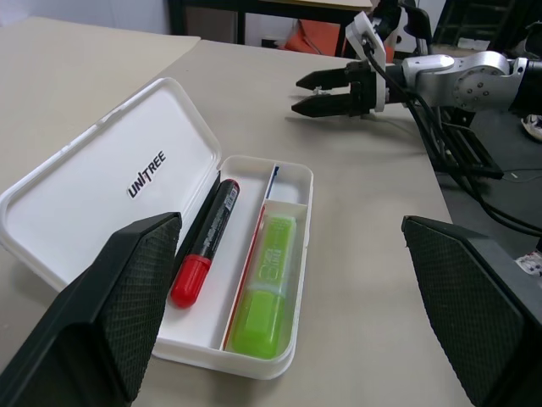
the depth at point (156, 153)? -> About 240 millimeters.
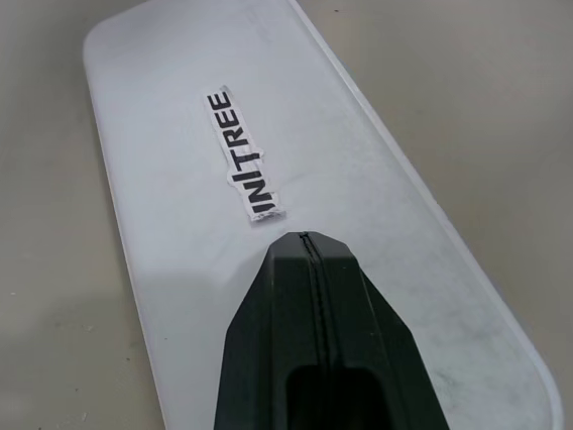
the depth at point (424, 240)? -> About 98 millimeters.
